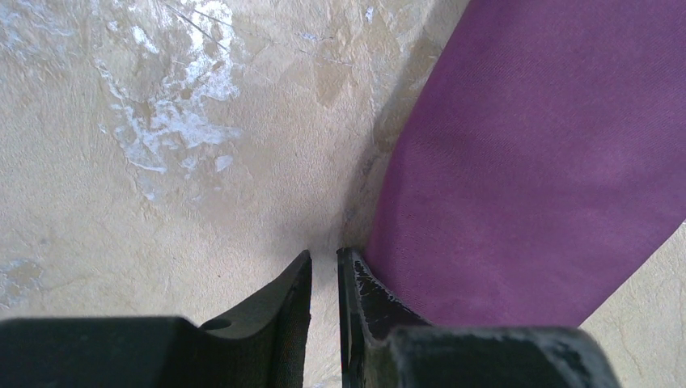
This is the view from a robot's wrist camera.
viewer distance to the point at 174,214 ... 14.1cm.
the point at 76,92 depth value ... 11.8cm.
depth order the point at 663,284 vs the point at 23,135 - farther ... The point at 663,284.
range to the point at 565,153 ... 11.8cm.
